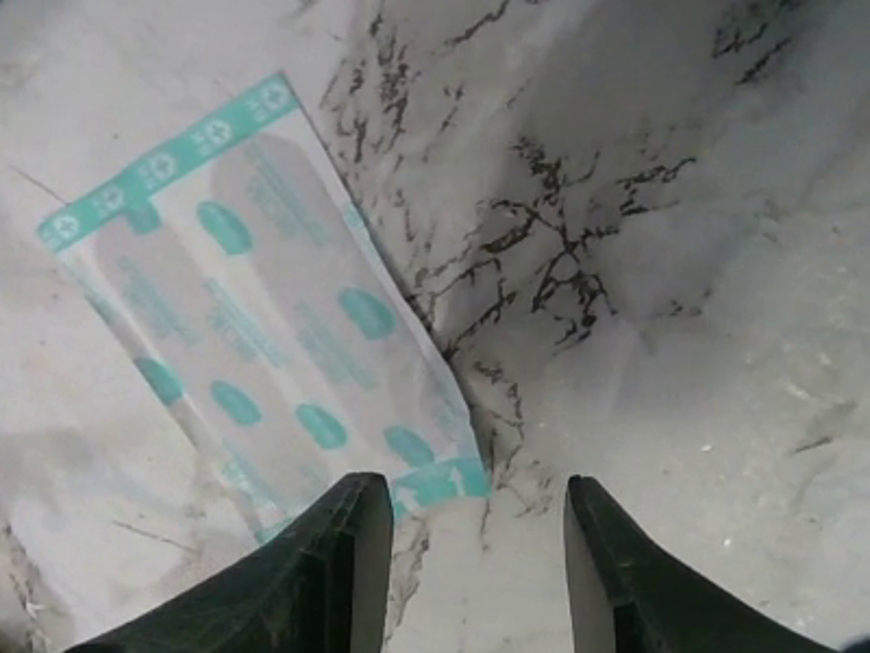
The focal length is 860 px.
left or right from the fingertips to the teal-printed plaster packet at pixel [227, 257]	Left
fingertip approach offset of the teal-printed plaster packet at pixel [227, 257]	2 inches
